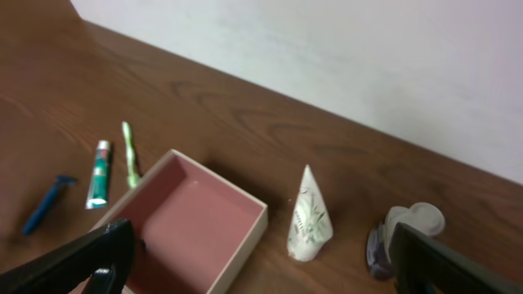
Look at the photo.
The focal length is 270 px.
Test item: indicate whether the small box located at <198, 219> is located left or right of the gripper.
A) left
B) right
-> A
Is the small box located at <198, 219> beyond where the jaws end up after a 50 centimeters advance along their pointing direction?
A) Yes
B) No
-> B
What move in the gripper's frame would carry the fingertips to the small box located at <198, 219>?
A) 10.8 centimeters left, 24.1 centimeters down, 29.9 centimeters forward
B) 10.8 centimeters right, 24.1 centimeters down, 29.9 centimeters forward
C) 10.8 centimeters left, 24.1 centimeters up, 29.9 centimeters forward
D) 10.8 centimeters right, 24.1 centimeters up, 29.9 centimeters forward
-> A
